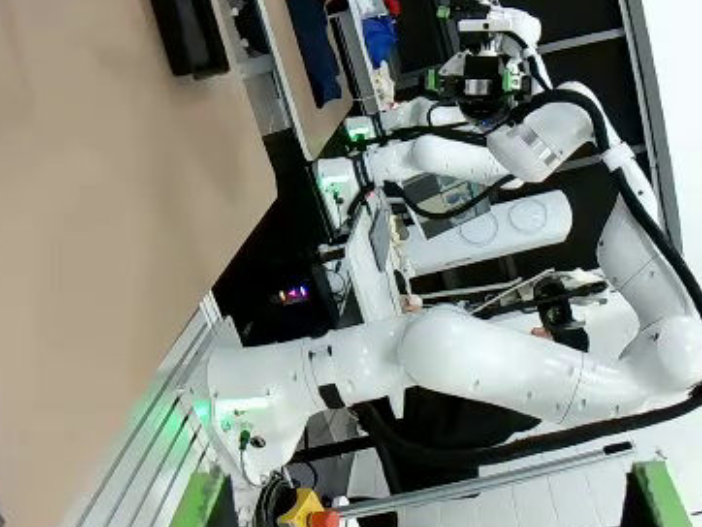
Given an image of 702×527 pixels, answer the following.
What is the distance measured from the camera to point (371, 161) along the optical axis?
2080 mm

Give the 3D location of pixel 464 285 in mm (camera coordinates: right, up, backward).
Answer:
(874, -172, -5387)

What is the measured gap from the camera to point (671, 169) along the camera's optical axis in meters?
4.466

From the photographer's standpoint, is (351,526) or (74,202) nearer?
(74,202)

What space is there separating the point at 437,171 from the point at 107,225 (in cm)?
155.4

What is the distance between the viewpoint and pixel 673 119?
4.335 metres

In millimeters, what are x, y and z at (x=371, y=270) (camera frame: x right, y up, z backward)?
(67, -22, -2344)

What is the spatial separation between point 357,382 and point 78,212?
20.93 inches

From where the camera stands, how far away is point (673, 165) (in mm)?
4443

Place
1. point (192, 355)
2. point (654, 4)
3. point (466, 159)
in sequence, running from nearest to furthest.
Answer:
point (192, 355), point (466, 159), point (654, 4)

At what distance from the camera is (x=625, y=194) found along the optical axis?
96.4 cm

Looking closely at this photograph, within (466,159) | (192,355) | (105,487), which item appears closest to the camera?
(105,487)

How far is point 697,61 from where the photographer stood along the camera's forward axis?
4191 mm

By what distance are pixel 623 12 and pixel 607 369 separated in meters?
4.235

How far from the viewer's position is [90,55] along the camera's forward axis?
1.934 feet

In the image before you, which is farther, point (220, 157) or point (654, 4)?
point (654, 4)

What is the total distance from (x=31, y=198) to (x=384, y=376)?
59.6 centimetres

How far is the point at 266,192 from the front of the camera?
3.376 feet

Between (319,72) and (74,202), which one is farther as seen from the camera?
(319,72)

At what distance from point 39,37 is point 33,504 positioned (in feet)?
1.155

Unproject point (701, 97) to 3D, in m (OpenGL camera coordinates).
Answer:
(2.351, 1.155, -4.272)

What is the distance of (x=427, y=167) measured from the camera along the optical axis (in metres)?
2.021

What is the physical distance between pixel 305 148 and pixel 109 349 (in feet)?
4.782
